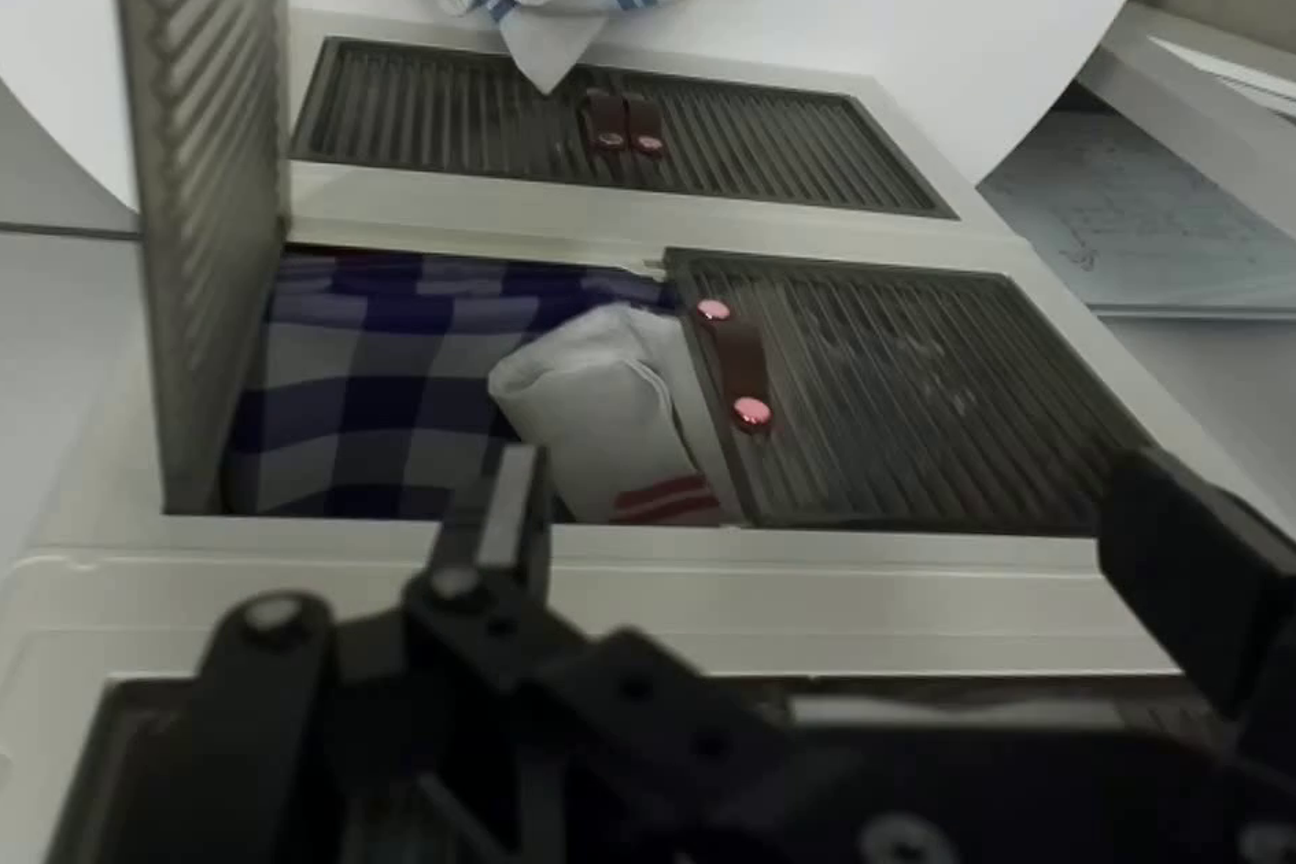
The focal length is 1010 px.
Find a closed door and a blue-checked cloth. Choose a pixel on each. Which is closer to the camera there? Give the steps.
Closed door: at (905, 383), depth ≈ 46.1 cm
Blue-checked cloth: at (370, 377), depth ≈ 51.0 cm
Compare the depths: 46.1 < 51.0
Answer: closed door
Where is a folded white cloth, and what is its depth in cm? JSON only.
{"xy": [606, 406], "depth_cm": 51.5}
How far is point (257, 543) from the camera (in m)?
0.308
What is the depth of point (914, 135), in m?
0.711
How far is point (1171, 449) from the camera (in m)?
0.430
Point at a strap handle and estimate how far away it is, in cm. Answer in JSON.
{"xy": [742, 360], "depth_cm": 45.6}
